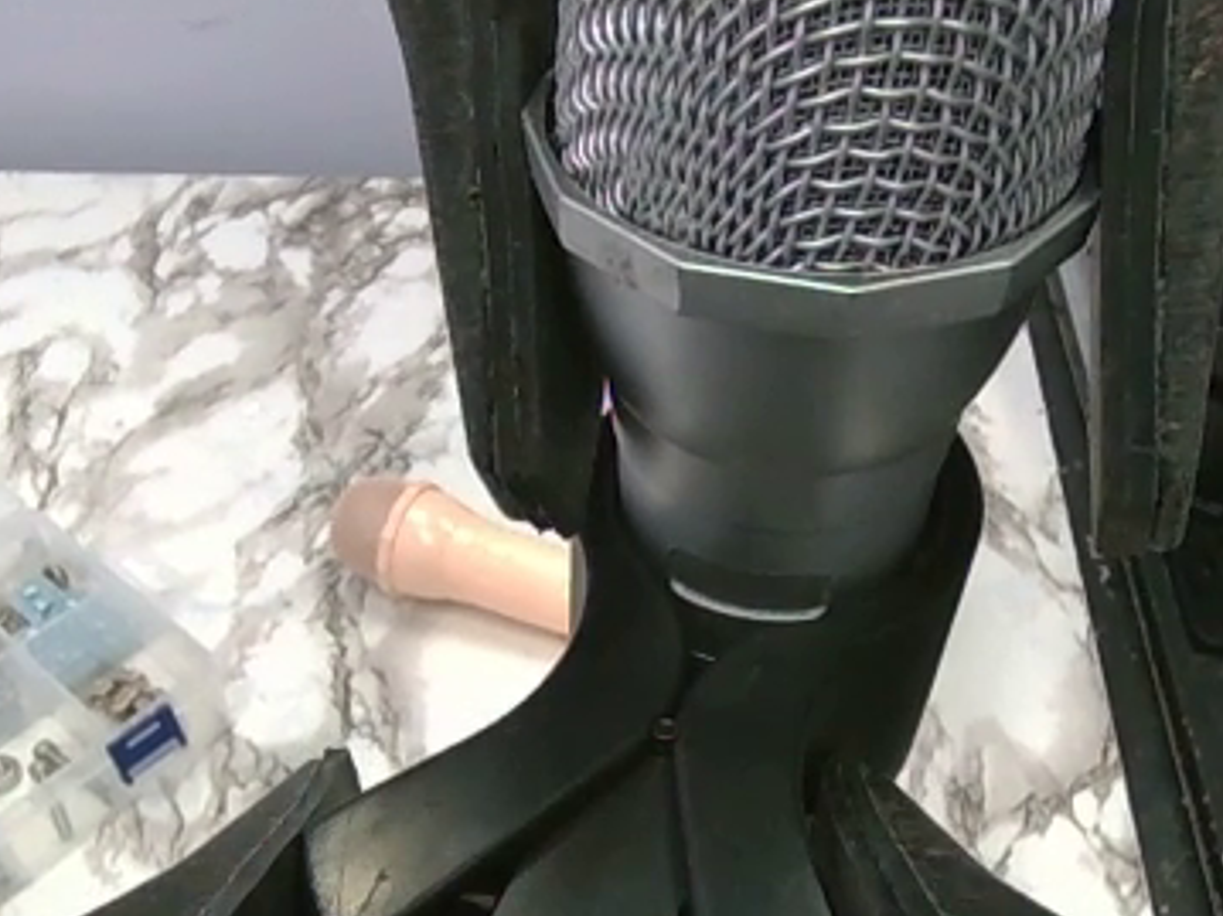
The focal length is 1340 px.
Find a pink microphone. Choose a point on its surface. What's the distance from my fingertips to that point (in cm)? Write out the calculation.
Where the fingertips would meet: at (602, 804), depth ≈ 14.9 cm
Pink microphone: at (403, 532), depth ≈ 53.8 cm
Ahead = object depth − fingertip depth = 53.8 − 14.9 = 38.9 cm
Right of the fingertips ≈ -9.7 cm
Down from the fingertips ≈ -6.0 cm
Total distance = √(ahead² + right² + down²) = √(38.9² + (-9.7)² + (-6.0)²) = 40.5 cm
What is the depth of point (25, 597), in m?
0.564
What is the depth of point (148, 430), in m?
0.643
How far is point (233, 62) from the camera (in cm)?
78.5
